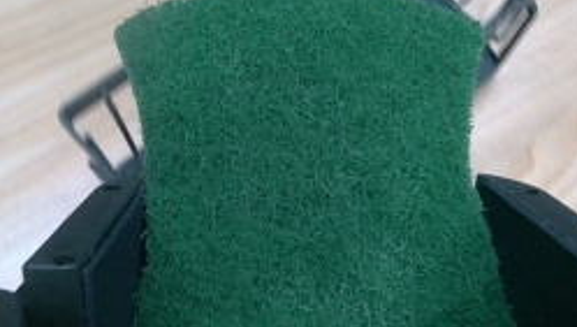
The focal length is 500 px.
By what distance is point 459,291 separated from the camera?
0.073m

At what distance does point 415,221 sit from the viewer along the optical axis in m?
0.074

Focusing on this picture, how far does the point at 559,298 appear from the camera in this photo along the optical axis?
2.89 inches

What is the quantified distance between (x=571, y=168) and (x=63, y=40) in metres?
0.327

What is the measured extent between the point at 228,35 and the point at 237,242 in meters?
0.034

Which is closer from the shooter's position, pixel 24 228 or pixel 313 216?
pixel 313 216

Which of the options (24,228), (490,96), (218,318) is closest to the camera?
(218,318)

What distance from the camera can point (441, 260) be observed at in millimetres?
74

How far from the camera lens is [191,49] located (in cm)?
8.2

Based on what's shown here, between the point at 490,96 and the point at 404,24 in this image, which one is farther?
the point at 490,96

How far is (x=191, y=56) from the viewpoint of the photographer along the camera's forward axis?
0.082 meters

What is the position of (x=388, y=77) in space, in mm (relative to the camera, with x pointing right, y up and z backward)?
(16, 14, -82)

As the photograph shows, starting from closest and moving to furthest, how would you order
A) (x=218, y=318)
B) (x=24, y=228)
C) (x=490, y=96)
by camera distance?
(x=218, y=318) → (x=24, y=228) → (x=490, y=96)

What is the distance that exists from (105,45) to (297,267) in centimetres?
29.6

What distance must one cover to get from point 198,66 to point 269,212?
0.027m

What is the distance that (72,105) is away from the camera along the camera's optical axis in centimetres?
18.9

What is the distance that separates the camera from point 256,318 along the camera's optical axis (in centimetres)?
6.8

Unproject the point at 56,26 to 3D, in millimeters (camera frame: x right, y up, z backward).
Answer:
(-153, 90, -328)

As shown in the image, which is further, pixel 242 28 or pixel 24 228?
pixel 24 228

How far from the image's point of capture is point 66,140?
29.6cm

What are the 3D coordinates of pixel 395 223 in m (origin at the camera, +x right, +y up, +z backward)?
(0.015, -0.009, -0.074)
